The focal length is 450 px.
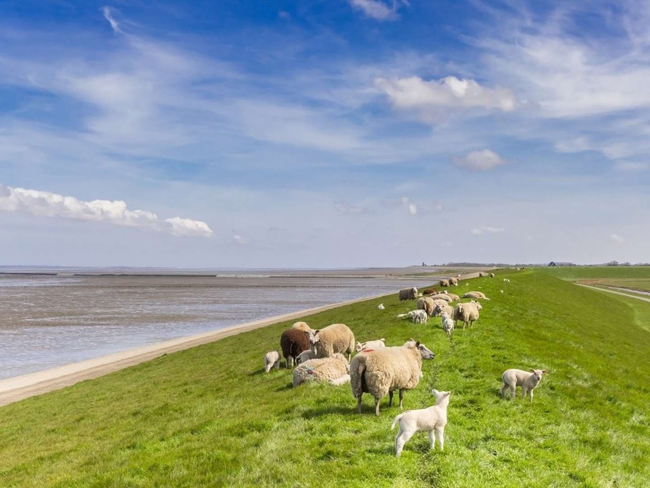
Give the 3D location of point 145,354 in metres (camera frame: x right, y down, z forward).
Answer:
(-15.47, 9.45, 38.75)

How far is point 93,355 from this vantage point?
39.9m

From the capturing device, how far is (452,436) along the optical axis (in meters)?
10.9

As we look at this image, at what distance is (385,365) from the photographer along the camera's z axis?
40.3 ft

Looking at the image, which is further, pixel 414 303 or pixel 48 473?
pixel 414 303

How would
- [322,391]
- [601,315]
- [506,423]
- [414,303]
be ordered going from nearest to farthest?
[506,423]
[322,391]
[414,303]
[601,315]

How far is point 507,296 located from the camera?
44.3 meters

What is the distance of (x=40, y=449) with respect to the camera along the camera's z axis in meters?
16.3

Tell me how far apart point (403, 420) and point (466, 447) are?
216 cm

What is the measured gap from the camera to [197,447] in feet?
40.4

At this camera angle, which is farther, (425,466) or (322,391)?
(322,391)

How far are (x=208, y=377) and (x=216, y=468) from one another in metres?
14.8

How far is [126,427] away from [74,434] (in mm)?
2553

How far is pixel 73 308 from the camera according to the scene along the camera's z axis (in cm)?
7562

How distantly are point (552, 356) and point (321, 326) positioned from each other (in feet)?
72.8

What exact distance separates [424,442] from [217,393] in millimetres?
11770

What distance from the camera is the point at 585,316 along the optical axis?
44.6m

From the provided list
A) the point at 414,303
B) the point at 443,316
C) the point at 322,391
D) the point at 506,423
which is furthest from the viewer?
the point at 414,303

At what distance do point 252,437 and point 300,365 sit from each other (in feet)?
18.9

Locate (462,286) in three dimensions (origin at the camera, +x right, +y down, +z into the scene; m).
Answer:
(17.13, 5.24, 55.97)

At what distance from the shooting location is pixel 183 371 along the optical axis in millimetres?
28203

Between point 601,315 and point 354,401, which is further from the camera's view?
point 601,315

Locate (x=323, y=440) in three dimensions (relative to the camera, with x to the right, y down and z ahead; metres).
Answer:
(-0.04, 4.75, 10.88)
